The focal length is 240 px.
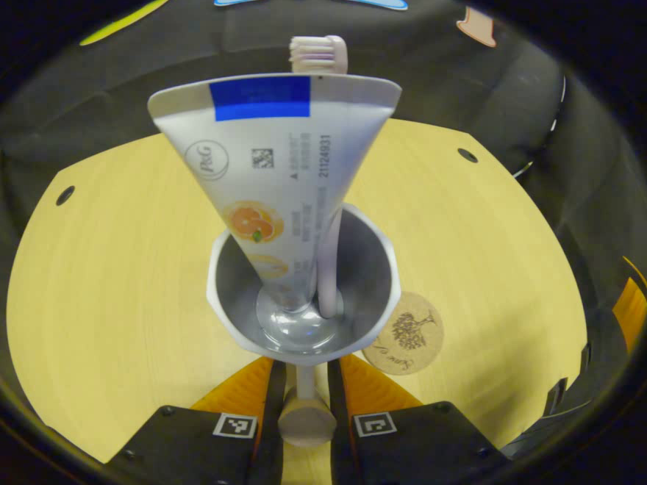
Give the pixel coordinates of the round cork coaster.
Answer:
(407, 342)

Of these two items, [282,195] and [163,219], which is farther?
[163,219]

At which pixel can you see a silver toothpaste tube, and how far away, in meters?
(269,169), 0.045 meters

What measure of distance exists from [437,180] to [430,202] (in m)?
0.073

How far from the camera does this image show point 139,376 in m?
0.145

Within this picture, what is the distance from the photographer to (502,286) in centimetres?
26.9

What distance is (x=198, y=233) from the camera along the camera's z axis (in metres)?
0.250

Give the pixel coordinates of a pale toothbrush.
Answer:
(318, 55)

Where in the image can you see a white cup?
(366,258)

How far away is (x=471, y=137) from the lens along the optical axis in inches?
20.68

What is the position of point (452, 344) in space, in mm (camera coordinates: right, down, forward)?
(152, 128, 218)

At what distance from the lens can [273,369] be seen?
0.110m

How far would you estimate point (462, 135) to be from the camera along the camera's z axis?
20.34 inches

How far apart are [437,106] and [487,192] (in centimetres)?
26.8

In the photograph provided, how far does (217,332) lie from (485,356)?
31.8 cm

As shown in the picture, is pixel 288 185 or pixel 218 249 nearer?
pixel 288 185

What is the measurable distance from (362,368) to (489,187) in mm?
486

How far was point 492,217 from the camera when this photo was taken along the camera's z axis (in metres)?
0.344

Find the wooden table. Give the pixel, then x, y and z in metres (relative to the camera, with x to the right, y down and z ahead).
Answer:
(115, 279), at (-0.250, 0.046, 0.197)

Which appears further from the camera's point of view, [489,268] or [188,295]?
[489,268]

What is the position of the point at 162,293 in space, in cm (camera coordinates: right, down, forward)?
(-17.1, 6.0, 20.3)

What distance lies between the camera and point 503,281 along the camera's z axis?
0.274 m
